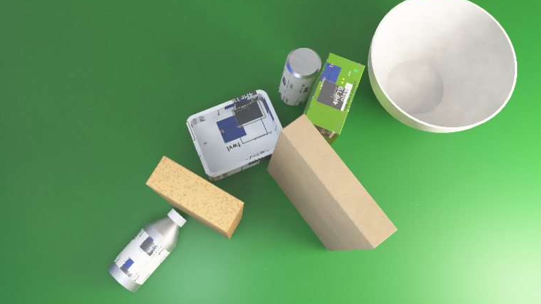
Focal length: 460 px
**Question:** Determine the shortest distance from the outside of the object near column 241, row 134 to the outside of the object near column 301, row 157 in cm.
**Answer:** 0.7 cm

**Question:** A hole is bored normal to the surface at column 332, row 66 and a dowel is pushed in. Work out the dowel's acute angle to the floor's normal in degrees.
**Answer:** 0°

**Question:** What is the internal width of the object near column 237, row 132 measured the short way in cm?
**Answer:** 9.7 cm

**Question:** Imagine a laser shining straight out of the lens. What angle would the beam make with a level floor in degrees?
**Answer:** 77°

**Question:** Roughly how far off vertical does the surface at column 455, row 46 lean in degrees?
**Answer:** 32°

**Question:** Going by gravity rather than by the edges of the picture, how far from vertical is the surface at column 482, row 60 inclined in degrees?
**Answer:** 25°

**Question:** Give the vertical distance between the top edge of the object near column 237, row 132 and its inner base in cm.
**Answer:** 3.4 cm

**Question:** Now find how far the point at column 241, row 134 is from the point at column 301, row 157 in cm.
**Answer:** 26.9 cm

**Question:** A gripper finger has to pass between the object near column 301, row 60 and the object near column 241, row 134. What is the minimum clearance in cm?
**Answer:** 2.6 cm

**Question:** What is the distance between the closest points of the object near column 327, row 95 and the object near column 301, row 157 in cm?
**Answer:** 1.2 cm

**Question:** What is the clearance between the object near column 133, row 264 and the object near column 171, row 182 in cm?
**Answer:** 0.5 cm

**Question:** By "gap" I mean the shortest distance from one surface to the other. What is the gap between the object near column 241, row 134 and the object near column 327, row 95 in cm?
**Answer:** 0.6 cm

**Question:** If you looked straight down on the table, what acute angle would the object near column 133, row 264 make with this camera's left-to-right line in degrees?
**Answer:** 50°

